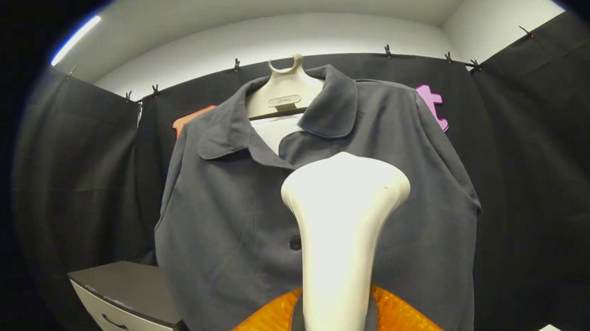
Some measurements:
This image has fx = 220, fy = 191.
Give me the range from the camera to point <445, 320>. Give it in metres. -> 0.154 meters
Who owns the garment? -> I can't tell who owns it from the photo.
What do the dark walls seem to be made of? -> Black fabric
Is point <496, 148> nearer to the camera than point <286, 158>, or the other way round? -> point <286, 158>
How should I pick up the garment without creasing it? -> Lift it by its hanger
What distance is the dark grey shirt at <232, 213> from the camera at? Give it in metres. -> 0.270 meters
The spot at <338, 260> vs point <247, 93>: is the first one nearer the camera? Return a boolean. -> true
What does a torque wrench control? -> How tightly a fastener is turned
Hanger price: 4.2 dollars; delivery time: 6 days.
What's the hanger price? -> The hanger price is 4.2 dollars.
